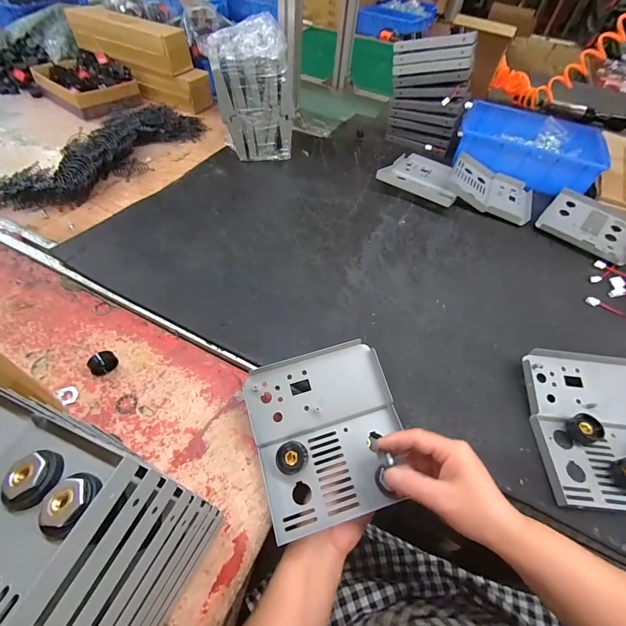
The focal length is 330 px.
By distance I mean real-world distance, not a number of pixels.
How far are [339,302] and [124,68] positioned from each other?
886 mm

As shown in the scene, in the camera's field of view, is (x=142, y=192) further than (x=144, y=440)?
Yes

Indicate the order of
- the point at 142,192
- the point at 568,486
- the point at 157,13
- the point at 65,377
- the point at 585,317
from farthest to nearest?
the point at 157,13, the point at 142,192, the point at 585,317, the point at 65,377, the point at 568,486

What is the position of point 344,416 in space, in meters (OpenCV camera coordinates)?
(0.036, 0.117, 0.371)

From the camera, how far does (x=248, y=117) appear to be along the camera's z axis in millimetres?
665

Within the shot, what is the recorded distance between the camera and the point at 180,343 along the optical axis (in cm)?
43.7

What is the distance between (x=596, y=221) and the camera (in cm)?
66.0

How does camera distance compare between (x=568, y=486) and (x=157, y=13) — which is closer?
(x=568, y=486)

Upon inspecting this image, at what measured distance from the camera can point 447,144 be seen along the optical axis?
2.535 feet

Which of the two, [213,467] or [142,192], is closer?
[213,467]

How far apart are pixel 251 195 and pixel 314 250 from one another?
0.203 m

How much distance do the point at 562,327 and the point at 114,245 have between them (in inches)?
27.80

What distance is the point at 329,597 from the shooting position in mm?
302

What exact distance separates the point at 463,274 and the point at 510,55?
2414 mm

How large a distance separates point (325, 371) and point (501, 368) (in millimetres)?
240

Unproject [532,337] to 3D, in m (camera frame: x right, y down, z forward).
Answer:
(0.321, 0.036, 0.479)

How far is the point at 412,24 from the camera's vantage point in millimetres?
1656

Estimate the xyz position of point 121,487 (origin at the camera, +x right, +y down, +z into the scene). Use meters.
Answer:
(-0.103, 0.095, 0.177)

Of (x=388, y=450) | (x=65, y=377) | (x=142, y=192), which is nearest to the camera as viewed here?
(x=388, y=450)

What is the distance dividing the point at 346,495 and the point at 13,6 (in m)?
1.808

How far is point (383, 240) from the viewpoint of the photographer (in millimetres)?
572

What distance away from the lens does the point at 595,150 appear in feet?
2.454

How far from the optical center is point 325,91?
1050 millimetres
